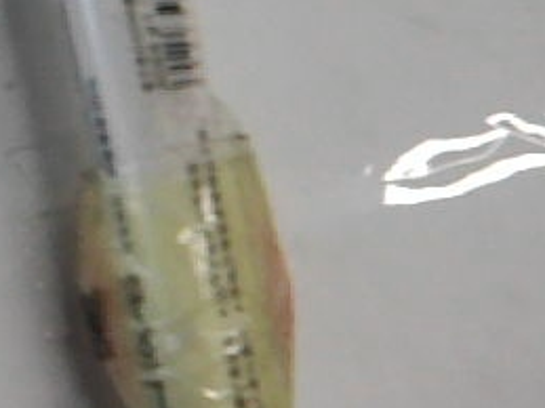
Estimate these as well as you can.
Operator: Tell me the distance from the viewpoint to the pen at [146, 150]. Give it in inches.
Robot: Roughly 4.8 inches from the viewpoint.
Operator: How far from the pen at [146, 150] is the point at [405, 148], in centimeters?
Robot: They're about 5.6 centimeters apart.
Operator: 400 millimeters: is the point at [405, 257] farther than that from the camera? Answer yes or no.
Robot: No
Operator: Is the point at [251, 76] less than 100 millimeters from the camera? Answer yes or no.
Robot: No
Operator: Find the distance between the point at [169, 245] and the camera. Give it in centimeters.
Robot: Close to 12.1 centimeters.
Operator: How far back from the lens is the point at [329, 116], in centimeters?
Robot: It's 15.8 centimeters away.
